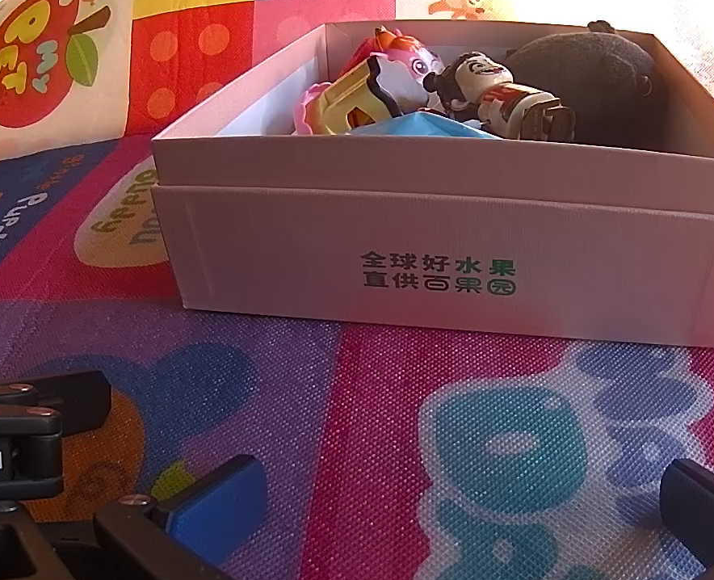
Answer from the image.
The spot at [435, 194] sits 171 millimetres from the camera.
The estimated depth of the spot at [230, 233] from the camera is 197 millimetres.
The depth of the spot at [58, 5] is 417 millimetres.
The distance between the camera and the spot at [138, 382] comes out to 196 millimetres.
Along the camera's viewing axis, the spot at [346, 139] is 169 millimetres out.
